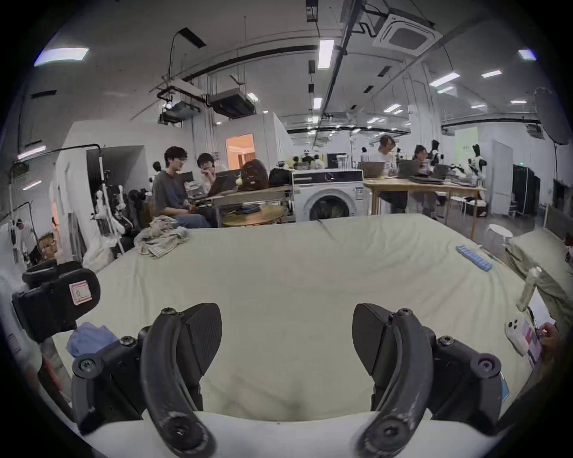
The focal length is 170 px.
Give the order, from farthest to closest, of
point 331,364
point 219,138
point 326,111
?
point 326,111 → point 219,138 → point 331,364

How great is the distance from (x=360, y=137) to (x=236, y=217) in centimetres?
733.3

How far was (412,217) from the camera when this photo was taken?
2.888 feet

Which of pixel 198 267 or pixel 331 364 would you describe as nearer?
pixel 331 364

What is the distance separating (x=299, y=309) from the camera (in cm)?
38.2

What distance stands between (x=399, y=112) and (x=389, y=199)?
6.406 m

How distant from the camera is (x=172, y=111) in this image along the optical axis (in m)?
3.655

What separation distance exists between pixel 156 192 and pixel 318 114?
7552 mm

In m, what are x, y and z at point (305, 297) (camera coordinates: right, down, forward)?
(0.051, 0.178, 0.419)

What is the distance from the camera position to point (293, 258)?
613 millimetres

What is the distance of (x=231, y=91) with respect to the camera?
375.1 cm

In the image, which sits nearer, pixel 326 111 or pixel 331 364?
pixel 331 364

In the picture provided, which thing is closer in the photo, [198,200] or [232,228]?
[232,228]

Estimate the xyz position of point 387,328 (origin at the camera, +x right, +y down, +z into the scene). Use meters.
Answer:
(0.047, 0.046, 0.061)

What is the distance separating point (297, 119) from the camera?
21.405 ft

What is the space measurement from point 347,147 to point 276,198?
700.5 centimetres

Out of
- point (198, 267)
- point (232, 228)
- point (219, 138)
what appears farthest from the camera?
point (219, 138)

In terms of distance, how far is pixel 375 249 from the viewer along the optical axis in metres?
0.592

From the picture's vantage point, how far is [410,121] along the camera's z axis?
4.327 meters

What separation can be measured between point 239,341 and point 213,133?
6.856 metres

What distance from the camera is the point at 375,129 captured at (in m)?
6.259

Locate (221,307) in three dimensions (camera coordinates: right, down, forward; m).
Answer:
(-0.173, 0.208, 0.401)

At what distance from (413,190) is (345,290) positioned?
131.7 cm
